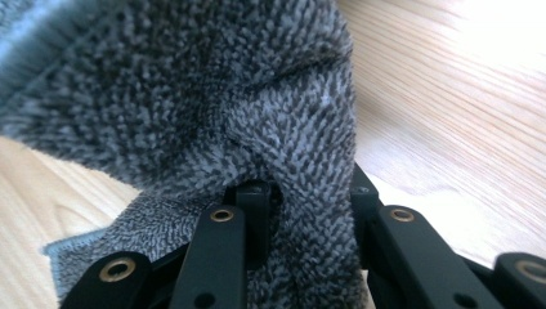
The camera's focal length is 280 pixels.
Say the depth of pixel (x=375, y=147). 0.134 m.
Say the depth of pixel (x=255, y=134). 0.076 m.
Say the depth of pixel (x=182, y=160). 0.081 m.
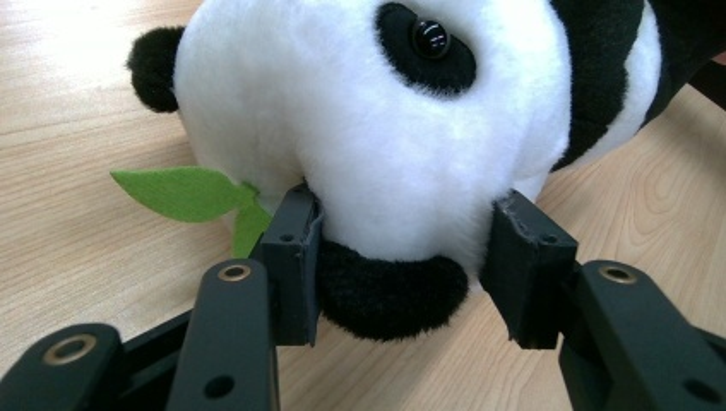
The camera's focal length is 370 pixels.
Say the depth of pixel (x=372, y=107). 0.090 m.
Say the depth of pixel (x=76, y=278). 0.123 m.
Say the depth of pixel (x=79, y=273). 0.124 m.
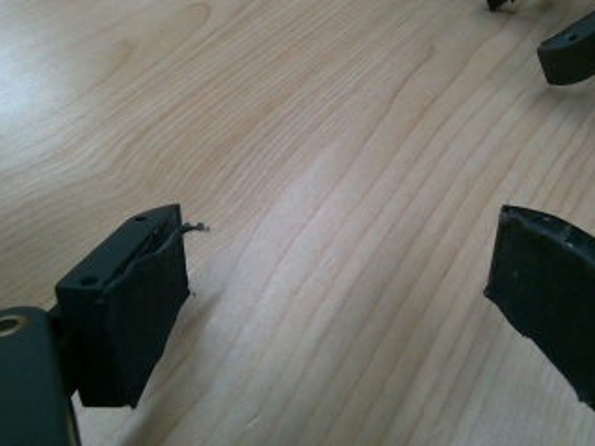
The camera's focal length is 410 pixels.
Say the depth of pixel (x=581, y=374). 0.068 m.
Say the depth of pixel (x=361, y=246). 0.124 m.
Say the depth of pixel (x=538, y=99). 0.172 m.
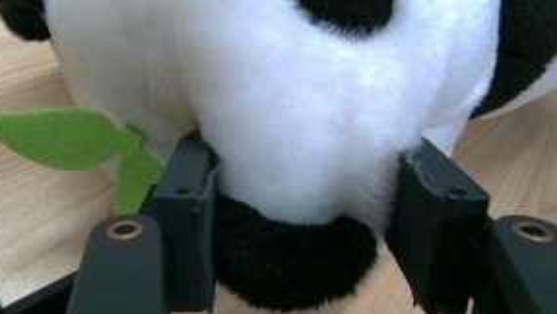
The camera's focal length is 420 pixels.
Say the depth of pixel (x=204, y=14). 0.092 m.
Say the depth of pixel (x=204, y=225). 0.076 m.
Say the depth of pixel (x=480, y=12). 0.098 m.
